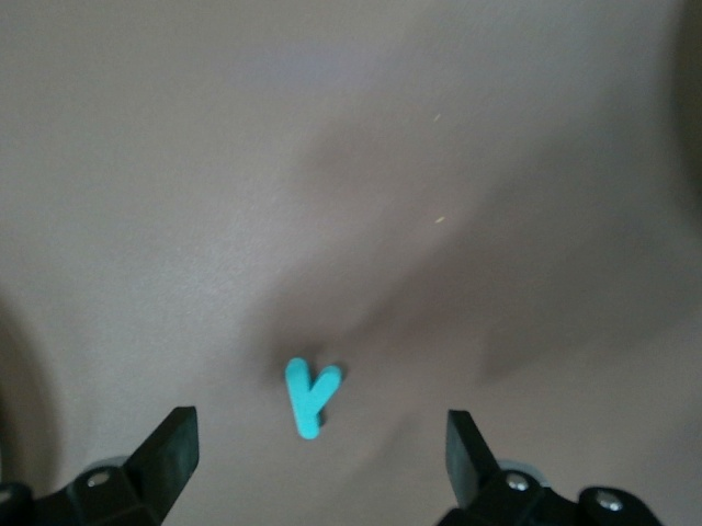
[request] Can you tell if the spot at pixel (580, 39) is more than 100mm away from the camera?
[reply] yes
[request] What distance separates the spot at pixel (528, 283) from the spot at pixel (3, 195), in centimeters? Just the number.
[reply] 22.6
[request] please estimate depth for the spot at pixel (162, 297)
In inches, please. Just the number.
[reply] 7.2
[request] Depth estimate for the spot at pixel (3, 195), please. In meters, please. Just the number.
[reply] 0.180
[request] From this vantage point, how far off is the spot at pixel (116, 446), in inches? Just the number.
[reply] 7.8
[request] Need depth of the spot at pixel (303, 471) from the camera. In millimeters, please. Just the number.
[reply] 195
